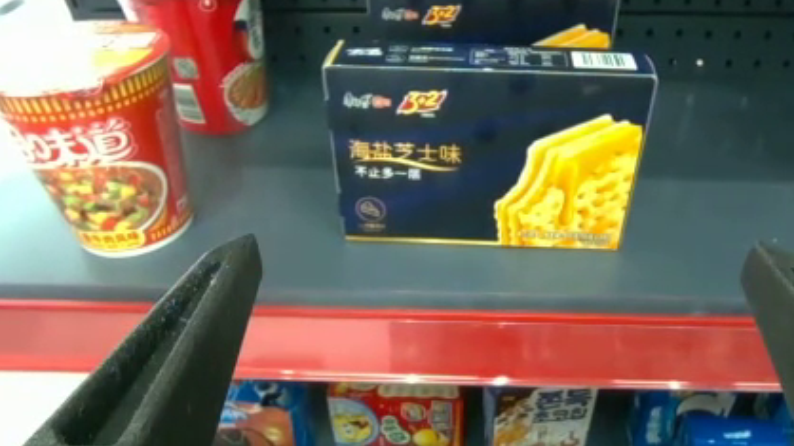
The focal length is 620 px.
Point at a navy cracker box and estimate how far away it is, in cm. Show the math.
Position in the image: (487, 135)
Opposite edges: (332, 138), (641, 152)
Apparent span = √((641 − 332)² + (152 − 138)²) = 309 px
Actual span ≈ 15.2 cm
Distance = focal length × actual span ÷ apparent span = 620 × 15.2 ÷ 309 = 30.5 cm
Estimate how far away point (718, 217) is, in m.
0.377
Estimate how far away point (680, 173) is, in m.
0.413
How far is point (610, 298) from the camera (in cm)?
31.5
